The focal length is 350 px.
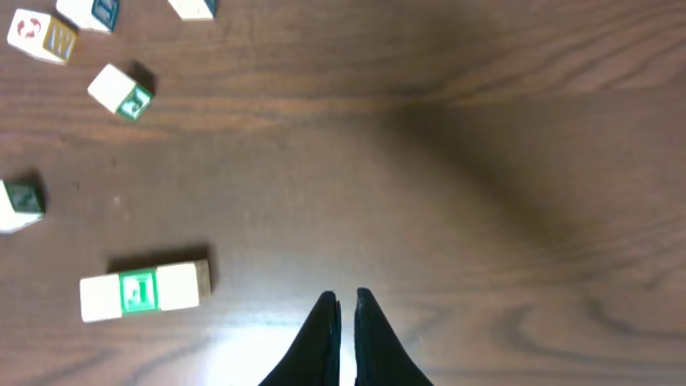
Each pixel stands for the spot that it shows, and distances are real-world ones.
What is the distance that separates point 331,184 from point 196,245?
0.419ft

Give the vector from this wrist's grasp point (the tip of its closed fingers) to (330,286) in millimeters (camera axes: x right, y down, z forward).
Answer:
(-8, 46, 201)

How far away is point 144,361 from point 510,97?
1.291 ft

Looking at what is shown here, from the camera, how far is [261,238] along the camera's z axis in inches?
11.83

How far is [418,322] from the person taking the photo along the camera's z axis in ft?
0.958

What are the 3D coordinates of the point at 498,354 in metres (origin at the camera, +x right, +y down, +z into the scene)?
(0.133, 0.136, 0.289)

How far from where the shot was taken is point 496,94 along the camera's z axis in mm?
313

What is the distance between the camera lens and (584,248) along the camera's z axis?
298 millimetres

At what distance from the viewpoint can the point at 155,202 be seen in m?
0.304

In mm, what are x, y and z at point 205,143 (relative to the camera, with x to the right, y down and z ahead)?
(-120, -43, 310)

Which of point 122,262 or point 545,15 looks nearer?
point 122,262

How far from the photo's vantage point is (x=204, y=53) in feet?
1.044

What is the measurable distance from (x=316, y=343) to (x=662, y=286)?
0.365 m

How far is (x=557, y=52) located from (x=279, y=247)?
0.309m

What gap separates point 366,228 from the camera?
0.301 metres

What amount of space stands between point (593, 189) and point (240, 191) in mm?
310

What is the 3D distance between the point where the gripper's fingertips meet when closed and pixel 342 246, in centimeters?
20.5

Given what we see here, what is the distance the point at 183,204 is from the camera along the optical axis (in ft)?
0.997

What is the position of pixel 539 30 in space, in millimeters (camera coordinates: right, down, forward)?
(185, -149, 319)

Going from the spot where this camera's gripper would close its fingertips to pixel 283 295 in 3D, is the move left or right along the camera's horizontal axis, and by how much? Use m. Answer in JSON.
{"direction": "left", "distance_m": 0.048}

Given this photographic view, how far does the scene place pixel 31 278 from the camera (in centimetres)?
29.8

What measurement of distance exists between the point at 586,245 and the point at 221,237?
0.316 metres

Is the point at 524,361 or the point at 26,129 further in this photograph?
the point at 26,129

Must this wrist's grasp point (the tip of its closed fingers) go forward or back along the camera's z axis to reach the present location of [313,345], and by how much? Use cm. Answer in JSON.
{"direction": "back", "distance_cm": 3.1}
